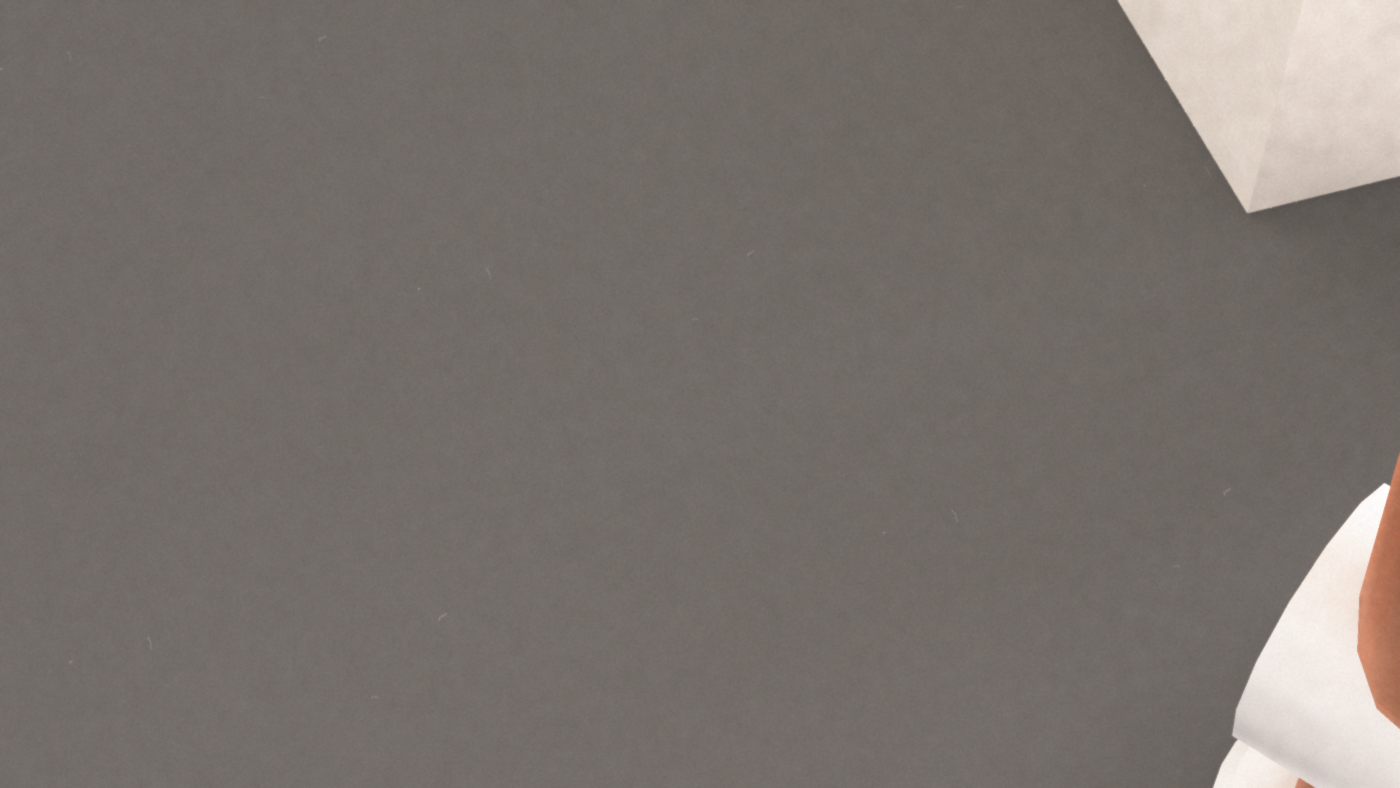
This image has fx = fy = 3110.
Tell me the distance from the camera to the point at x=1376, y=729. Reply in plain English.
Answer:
It's roughly 68.4 cm from the lens.
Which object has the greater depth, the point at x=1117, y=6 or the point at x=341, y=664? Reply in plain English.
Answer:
The point at x=1117, y=6, it's more distant.
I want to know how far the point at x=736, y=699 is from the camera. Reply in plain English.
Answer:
Maybe 81.5 cm.
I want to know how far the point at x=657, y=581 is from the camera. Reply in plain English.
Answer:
83.7 cm.
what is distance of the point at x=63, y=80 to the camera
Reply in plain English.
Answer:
Around 94.4 cm.
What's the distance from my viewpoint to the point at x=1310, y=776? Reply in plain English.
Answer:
Maybe 70.7 cm.
